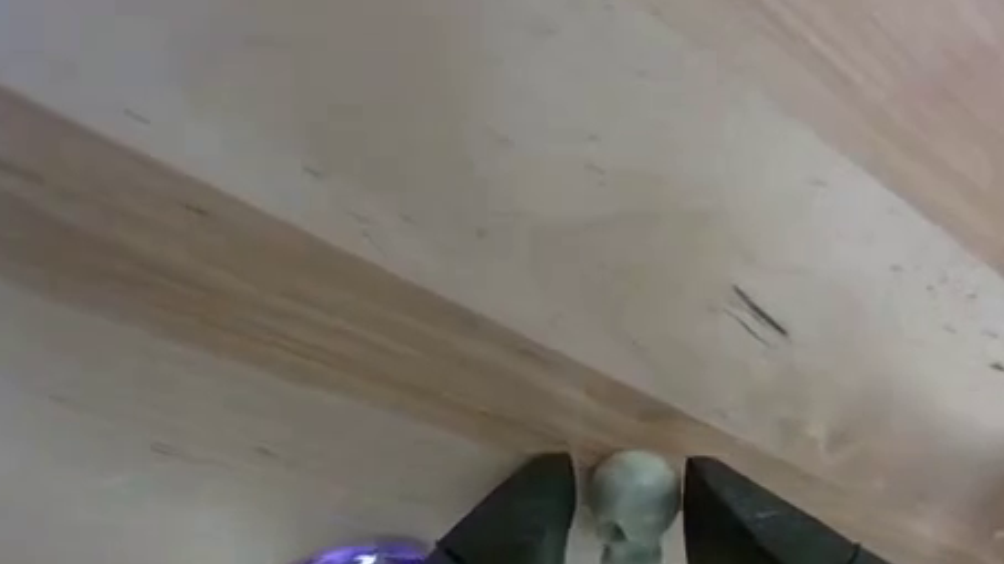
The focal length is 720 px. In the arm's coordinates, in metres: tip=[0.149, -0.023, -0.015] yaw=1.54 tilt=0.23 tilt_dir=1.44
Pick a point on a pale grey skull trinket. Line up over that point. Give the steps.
Pale grey skull trinket: pixel (633, 505)
Going straight down, the gripper lands at: (640, 496)
Error right in the image ≈ -0.002 m
Error up in the image ≈ 0.000 m
Image right, in the arm's axes = (cos(yaw), sin(yaw)) = (cos(1.54), sin(1.54)) = (0.031, 1.000)
Image up, in the arm's axes = (-sin(yaw), cos(yaw)) = (-1.000, 0.031)
Move = error right × image right + error up × image up = -0.002 × (0.031, 1.000) + 0.000 × (-1.000, 0.031) = (0.000, -0.002) m
Goal = tip + move = (0.149, -0.023) + (0.000, -0.002) = (0.149, -0.025) m
Length of the move = √(0.000² + (-0.002)²) = 0.002 m
Lined up already (within 0.02 m)? 0.002 < 0.02, so yes
